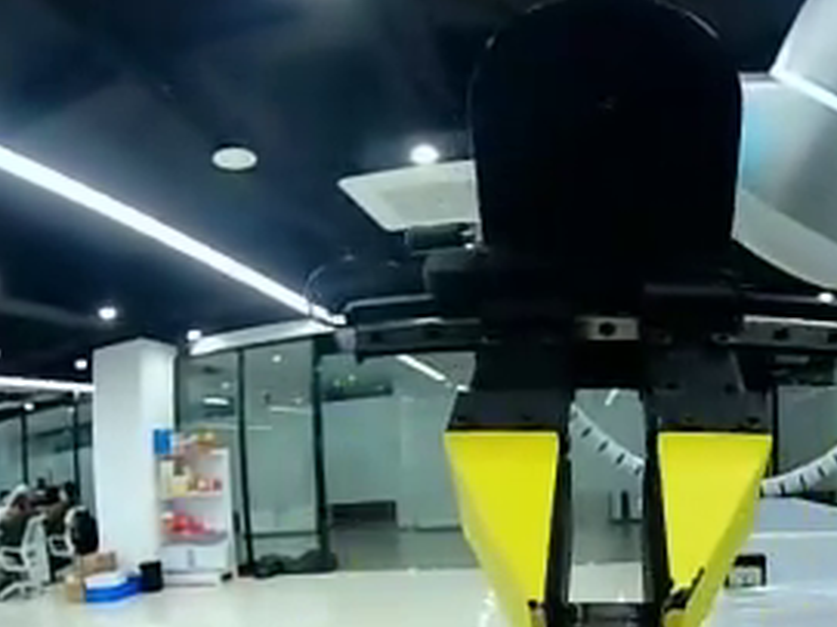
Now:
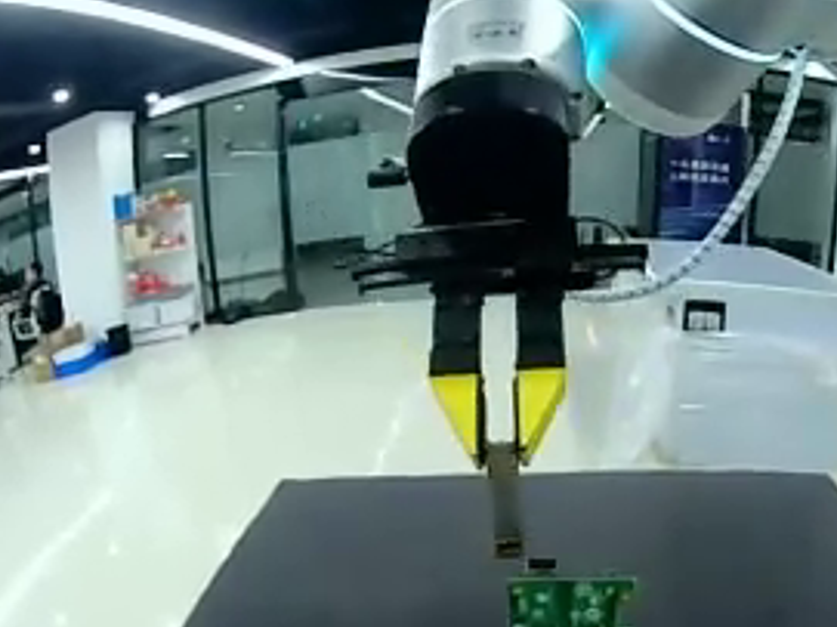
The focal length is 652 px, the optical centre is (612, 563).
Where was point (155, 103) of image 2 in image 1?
[197, 341]
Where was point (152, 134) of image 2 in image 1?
[193, 373]
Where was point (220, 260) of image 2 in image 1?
[255, 512]
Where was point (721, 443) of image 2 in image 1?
out of view
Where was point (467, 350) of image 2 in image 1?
moved
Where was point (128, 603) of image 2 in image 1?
out of view
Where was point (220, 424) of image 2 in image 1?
out of view
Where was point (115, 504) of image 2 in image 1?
out of view
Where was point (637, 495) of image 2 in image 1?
out of view
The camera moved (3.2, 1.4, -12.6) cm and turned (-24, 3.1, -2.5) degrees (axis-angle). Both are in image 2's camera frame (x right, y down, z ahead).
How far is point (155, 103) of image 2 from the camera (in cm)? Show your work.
Same point in image 1: (197, 341)
Lens distortion: too large to triangulate
Depth ≈ 368.7 cm
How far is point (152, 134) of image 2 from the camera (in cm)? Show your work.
Same point in image 1: (193, 373)
Lens distortion: too large to triangulate
Depth ≈ 386.3 cm
